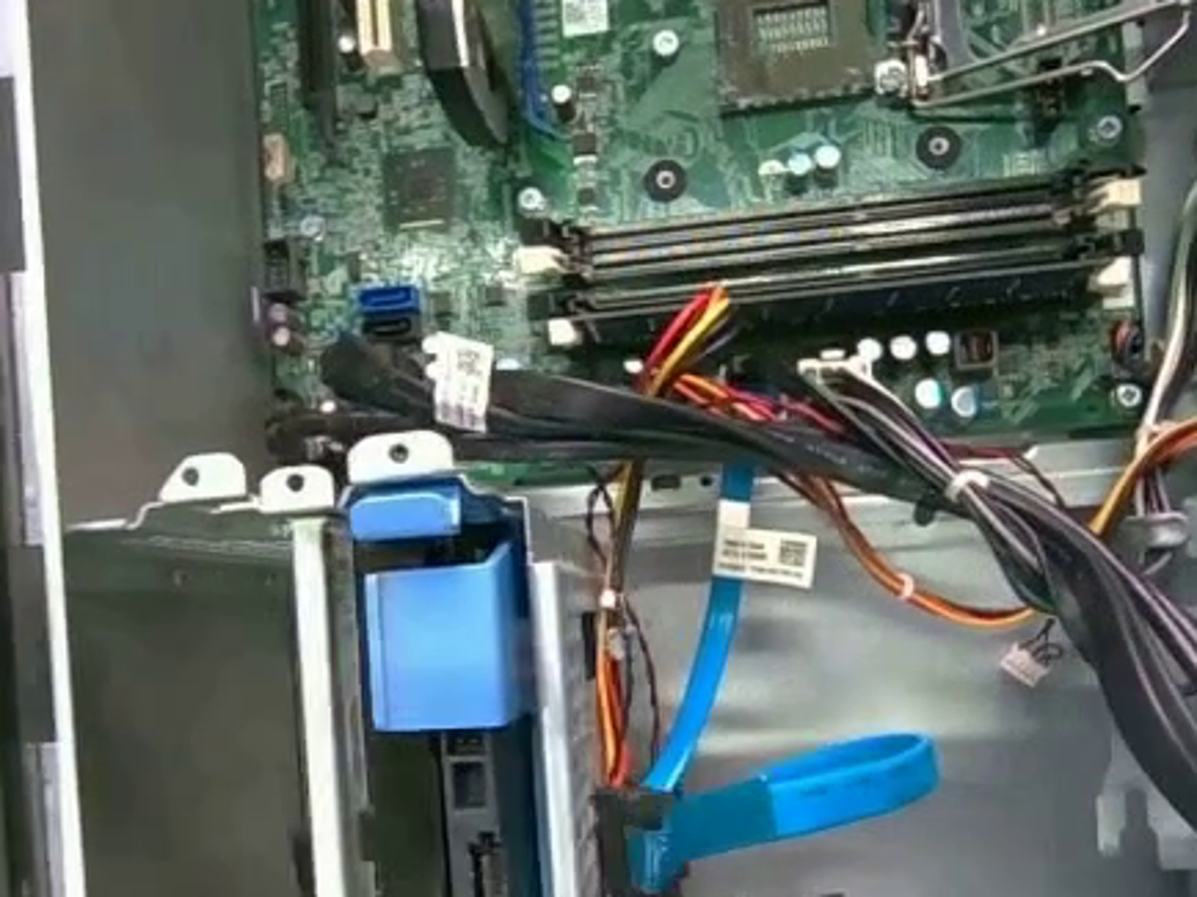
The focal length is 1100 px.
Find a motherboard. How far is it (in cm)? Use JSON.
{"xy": [536, 139], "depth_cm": 31.4}
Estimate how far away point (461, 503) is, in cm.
18.0
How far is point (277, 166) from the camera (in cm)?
32.2
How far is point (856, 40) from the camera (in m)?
0.300
